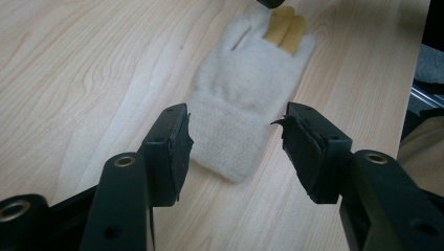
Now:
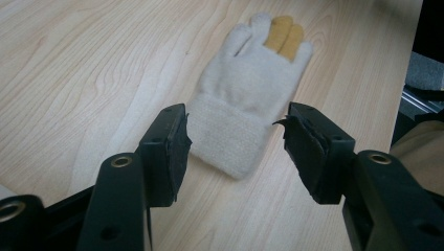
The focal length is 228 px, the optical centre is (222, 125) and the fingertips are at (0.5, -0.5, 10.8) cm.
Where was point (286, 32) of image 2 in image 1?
[287, 24]
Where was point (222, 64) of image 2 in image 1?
[219, 59]
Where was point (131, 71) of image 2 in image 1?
[122, 68]
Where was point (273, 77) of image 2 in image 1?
[274, 72]
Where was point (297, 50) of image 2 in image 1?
[300, 43]
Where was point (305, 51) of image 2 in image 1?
[307, 44]
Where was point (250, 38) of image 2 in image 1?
[249, 30]
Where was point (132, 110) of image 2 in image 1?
[123, 109]
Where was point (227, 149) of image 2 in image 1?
[224, 150]
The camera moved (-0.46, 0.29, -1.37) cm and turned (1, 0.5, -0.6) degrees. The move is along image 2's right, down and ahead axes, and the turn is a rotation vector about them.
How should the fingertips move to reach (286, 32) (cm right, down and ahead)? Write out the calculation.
Match in image 1: (287, 24)
Lens distortion: small
Without the rotation = (287, 24) rotated by (-1, -0.5, 0.6) degrees = (285, 30)
Shift in y = 30 - 32 = -2 px, too small to triangulate
Estimated depth: about 25.0 cm
Right of the camera = (x - centre x) * depth / focal length = (286 - 222) * 25.0 / 228 = 7.0 cm
Down from the camera = (y - centre y) * depth / focal length = (32 - 125) * 25.0 / 228 = -10.2 cm
From the fingertips = (right, down, depth) - fingertips = (7.0, -10.2, 25.0) - (0.5, -0.5, 10.8) = (6.5, -9.7, 14.2) cm
Between the fingers? no
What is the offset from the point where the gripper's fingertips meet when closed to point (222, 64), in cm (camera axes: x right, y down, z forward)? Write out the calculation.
Match in image 1: (219, 59)
Lens distortion: small
Without the rotation = (219, 59) rotated by (-1, -0.5, 0.6) degrees = (218, 63)
Shift in x = 218 - 222 = -4 px, too small to triangulate
Estimated depth: about 21.8 cm
Right of the camera = (x - centre x) * depth / focal length = (222 - 222) * 21.8 / 228 = 0.0 cm
Down from the camera = (y - centre y) * depth / focal length = (64 - 125) * 21.8 / 228 = -5.8 cm
From the fingertips = (right, down, depth) - fingertips = (0.0, -5.8, 21.8) - (0.5, -0.5, 10.8) = (-0.5, -5.3, 11.0) cm
Between the fingers? no
